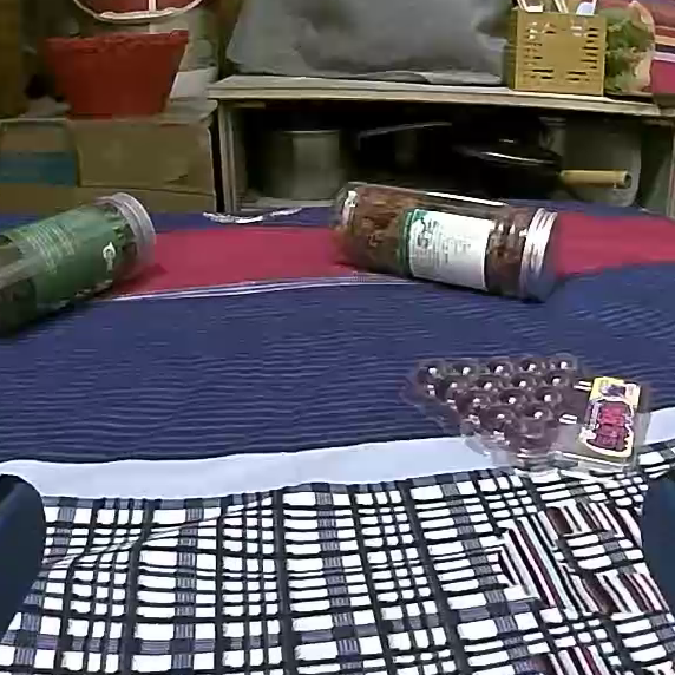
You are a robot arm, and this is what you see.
What translation vector, in inches, points from the camera to the brown jar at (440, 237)? Axes: x right, y down, z forward.
(2.5, -1.0, 17.9)
